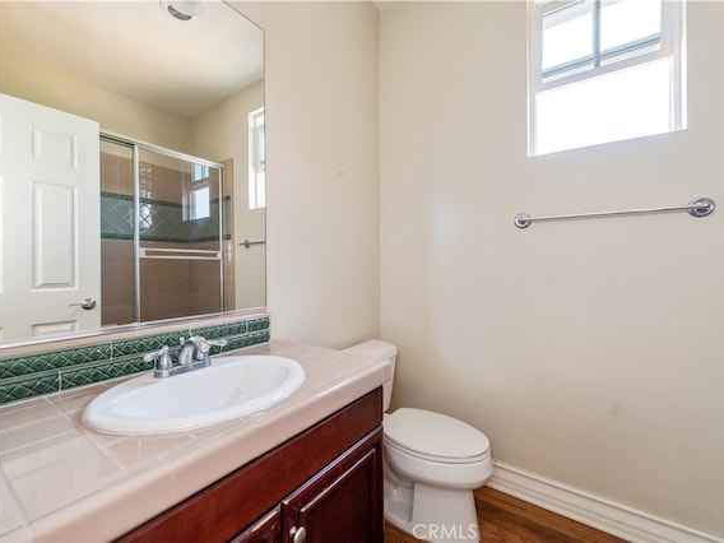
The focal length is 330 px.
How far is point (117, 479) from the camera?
46cm

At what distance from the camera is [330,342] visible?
5.30 ft

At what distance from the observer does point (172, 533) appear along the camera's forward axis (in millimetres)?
508

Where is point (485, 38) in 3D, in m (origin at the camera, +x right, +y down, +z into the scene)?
(0.60, -1.14, 1.60)

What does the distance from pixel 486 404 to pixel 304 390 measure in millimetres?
1201

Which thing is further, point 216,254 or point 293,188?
point 293,188

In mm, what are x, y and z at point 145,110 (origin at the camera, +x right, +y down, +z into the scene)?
(-666, -497, 1010)

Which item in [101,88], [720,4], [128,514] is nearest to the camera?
[128,514]

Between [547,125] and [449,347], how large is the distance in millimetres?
1174

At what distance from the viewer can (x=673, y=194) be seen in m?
1.23

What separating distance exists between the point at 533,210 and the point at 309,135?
1078 mm

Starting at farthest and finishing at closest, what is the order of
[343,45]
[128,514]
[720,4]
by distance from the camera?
[343,45], [720,4], [128,514]

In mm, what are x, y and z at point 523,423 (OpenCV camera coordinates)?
(760, 719, 1546)

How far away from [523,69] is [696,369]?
1.42 m

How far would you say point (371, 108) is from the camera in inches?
74.9

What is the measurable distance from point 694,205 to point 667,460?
38.3 inches

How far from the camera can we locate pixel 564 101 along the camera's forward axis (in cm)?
150

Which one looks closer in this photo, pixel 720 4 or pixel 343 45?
pixel 720 4

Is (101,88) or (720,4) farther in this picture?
(720,4)

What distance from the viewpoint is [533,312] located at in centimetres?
151

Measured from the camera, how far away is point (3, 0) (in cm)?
77

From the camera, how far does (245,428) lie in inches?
24.1

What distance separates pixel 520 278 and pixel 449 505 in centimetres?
100
